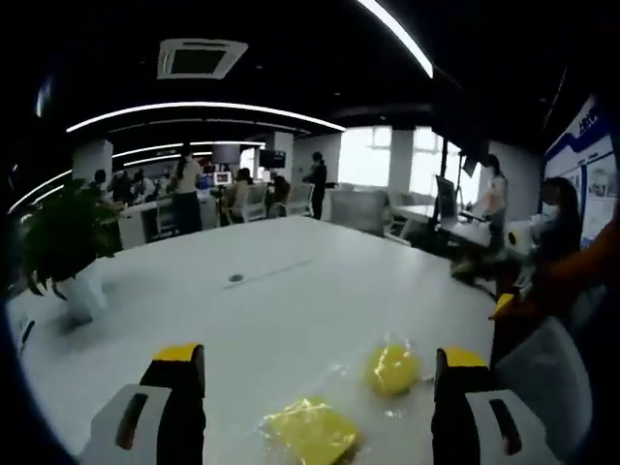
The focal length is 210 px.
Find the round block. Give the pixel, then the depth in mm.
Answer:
(392, 368), 235 mm

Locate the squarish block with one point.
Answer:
(308, 430)

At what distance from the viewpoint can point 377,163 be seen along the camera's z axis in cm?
447.7

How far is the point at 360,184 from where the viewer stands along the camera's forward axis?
483.7 centimetres

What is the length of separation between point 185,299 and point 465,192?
4306 millimetres

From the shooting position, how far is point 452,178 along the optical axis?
3.355 metres

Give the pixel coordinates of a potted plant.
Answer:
(68, 252)

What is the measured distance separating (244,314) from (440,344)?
1.284ft

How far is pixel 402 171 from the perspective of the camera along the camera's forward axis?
4109mm

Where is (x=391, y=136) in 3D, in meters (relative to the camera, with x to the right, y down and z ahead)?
(1.677, -2.660, 4.074)

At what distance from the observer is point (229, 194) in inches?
100.78

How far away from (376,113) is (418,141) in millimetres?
1129

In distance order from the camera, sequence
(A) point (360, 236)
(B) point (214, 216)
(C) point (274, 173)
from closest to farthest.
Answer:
(A) point (360, 236), (B) point (214, 216), (C) point (274, 173)

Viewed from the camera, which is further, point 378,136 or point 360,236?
point 378,136

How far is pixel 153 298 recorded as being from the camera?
36.1 centimetres

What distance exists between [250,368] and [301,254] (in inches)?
18.56

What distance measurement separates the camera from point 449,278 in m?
0.574

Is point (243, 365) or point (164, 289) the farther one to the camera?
point (164, 289)

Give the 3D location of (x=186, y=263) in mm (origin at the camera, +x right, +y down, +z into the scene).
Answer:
(-430, 43, 557)

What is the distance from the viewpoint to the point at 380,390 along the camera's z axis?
0.738 feet
